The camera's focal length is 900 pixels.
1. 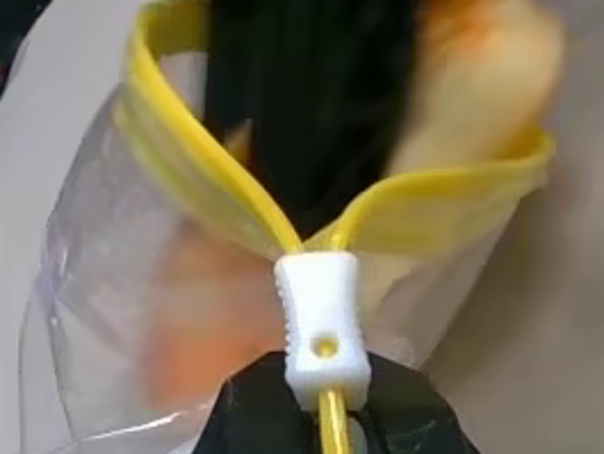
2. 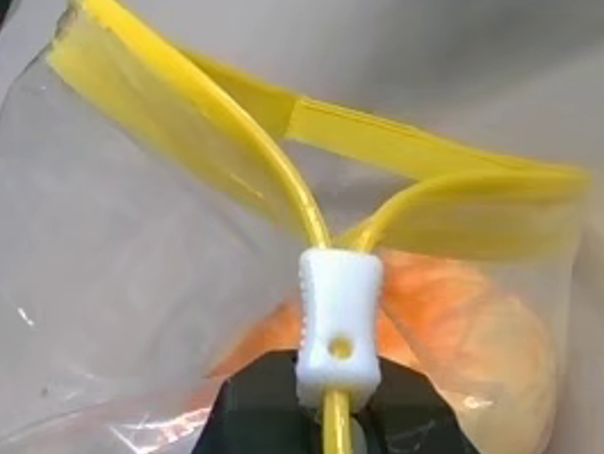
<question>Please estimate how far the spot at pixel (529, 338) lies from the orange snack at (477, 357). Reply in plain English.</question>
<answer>Looks like 0.9 cm.</answer>
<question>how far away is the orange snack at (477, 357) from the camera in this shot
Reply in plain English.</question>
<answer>The camera is 12.5 cm from the orange snack at (477, 357).</answer>
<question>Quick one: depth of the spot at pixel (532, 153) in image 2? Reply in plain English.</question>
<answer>17.1 cm.</answer>
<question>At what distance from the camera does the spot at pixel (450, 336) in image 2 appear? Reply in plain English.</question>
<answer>12.6 cm.</answer>
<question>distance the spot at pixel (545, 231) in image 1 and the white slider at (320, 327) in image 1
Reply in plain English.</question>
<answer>They're about 9.5 cm apart.</answer>
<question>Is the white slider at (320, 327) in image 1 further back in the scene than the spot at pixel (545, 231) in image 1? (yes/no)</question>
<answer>No</answer>
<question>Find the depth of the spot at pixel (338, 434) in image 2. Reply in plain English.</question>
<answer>It's about 7.4 cm away.</answer>
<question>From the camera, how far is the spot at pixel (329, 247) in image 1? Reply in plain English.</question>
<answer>The depth is 10.0 cm.</answer>
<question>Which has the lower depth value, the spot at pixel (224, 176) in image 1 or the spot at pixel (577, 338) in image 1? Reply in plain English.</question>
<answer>the spot at pixel (224, 176) in image 1</answer>
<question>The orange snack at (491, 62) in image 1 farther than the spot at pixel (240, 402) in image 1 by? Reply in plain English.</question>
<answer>I'd say 5.9 cm.</answer>
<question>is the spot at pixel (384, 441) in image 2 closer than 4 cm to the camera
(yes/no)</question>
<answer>No</answer>
